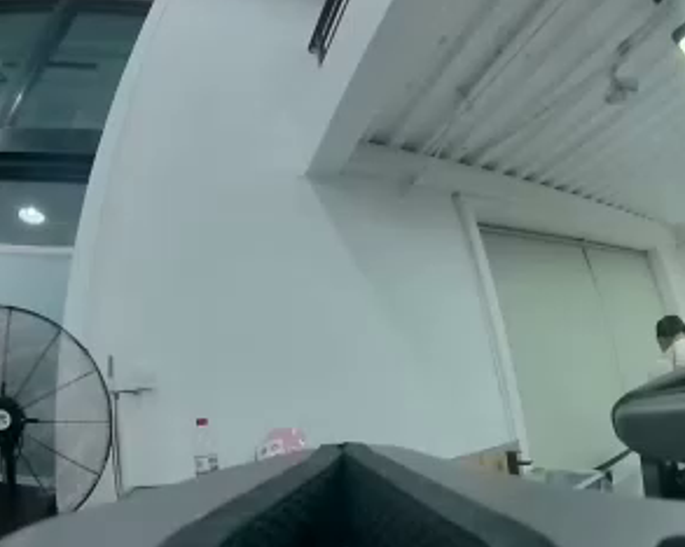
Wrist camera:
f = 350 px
Along the camera's viewing axis, pixel (471, 122) is 6.6 ft out.
Pixel (384, 216) and pixel (471, 122) sit about 2.6 ft from each other.
In this image, the depth of pixel (122, 52) is roughly 7.4 ft.
